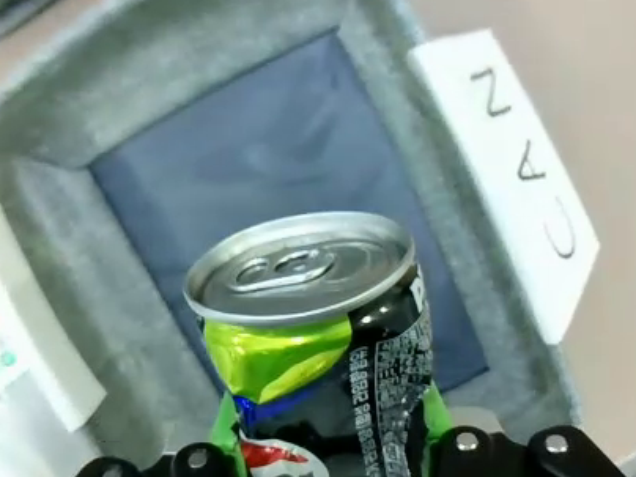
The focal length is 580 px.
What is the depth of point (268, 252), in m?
0.138
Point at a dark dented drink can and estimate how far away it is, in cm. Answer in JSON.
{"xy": [309, 303], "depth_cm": 11.8}
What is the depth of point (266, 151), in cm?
30.7
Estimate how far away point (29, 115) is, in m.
0.262
